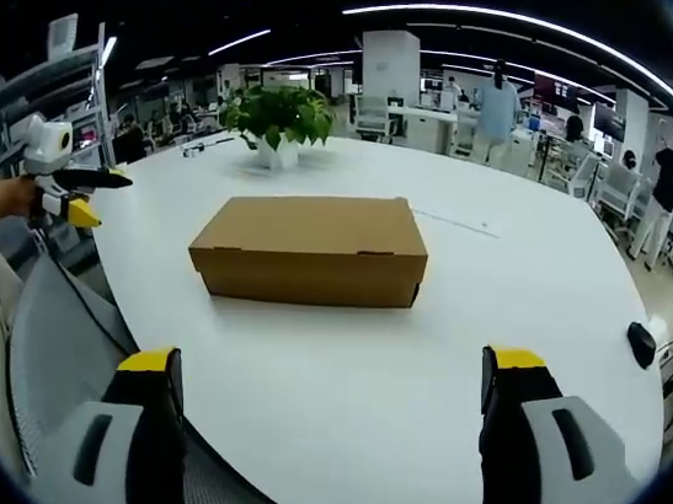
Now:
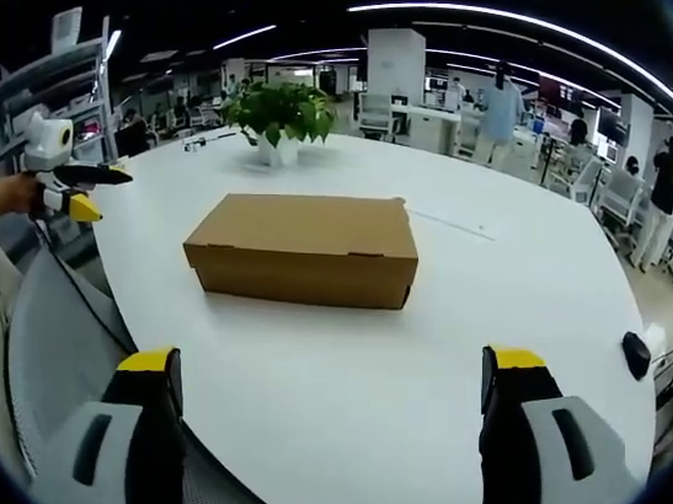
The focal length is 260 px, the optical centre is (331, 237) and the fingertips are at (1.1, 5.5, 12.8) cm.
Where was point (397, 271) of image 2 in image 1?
[406, 269]
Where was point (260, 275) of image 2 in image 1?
[267, 277]
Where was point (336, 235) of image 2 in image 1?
[343, 234]
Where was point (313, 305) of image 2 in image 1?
[319, 306]
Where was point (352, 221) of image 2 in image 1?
[358, 221]
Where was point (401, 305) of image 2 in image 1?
[410, 303]
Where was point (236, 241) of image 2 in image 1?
[243, 243]
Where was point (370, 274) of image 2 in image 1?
[379, 273]
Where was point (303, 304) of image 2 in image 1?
[309, 305]
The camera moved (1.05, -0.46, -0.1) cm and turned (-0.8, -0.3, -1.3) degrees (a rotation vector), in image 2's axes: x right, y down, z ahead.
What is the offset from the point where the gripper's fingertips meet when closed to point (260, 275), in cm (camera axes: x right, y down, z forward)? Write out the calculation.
In image 1: (267, 277)
Lens distortion: small
With the camera's turn undone = (267, 277) rotated by (0.8, 0.3, 1.3) degrees = (268, 272)
Disparity in x = 268 - 260 = 8 px, too small to triangulate
Depth by eye: about 32.1 cm
Right of the camera: about -9.1 cm
Down from the camera: about 5.0 cm
Offset = (right, down, depth) - fingertips = (-9.1, 5.0, 32.1) - (1.1, 5.5, 12.8) = (-10.2, -0.5, 19.3) cm
Would closing now pinch that exact spot? no
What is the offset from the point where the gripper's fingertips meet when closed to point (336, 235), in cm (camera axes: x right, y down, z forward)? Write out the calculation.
In image 1: (343, 234)
Lens distortion: small
With the camera's turn undone = (343, 234) rotated by (0.8, 0.3, 1.3) degrees = (344, 231)
Disparity in x = 344 - 336 = 8 px, too small to triangulate
Depth by eye: about 31.7 cm
Right of the camera = (x - centre x) * depth / focal length = (336 - 331) * 31.7 / 260 = 0.6 cm
Down from the camera = (y - centre y) * depth / focal length = (235 - 237) * 31.7 / 260 = -0.2 cm
Offset = (right, down, depth) - fingertips = (0.6, -0.2, 31.7) - (1.1, 5.5, 12.8) = (-0.5, -5.7, 18.9) cm
Would closing now pinch that exact spot? no
